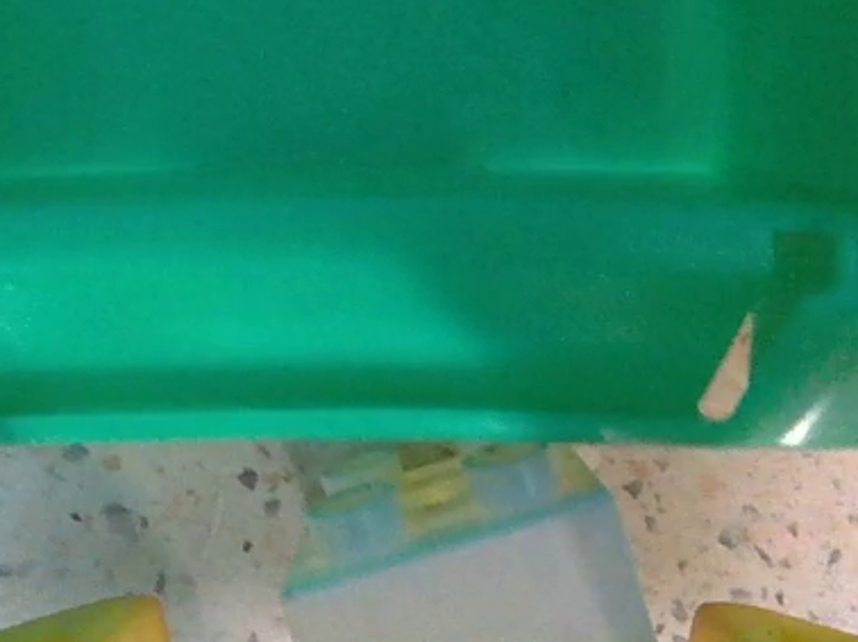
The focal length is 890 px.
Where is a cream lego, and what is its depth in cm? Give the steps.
Position in the image: (459, 611)
Edge pixels: (289, 624), (623, 527)
Size in the image = sqrt((623 - 289)^2 + (624 - 527)^2) = 348 px
True size: about 3.1 cm
Depth = focal length * true size / size in the image = 890 * 3.1 / 348 = 7.9 cm
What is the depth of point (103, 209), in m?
0.064
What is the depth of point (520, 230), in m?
0.064
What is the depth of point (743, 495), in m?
0.110
